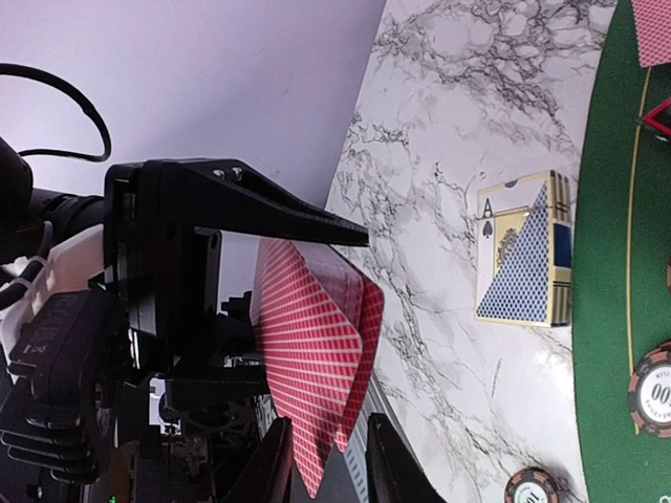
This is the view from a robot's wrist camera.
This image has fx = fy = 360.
Q: Camera distance of the spot at <560, 212>? No need to be exact.
A: 18 cm
Q: Let me know the depth of the spot at <571, 162>. No need to be exact.
A: 18 cm
Q: Quick one: depth of the spot at <60, 275>? No need to be exact.
A: 10 cm
Q: If you measured from the camera, would the spot at <532, 459> or the spot at <36, 135> be closer?
A: the spot at <532, 459>
Q: camera to the spot at <288, 101> longer than camera to the spot at <518, 122>? True or false?
A: true
Q: Measure the spot at <36, 135> to the spot at <288, 101>, straight line. No need to be exact.
A: 43 cm
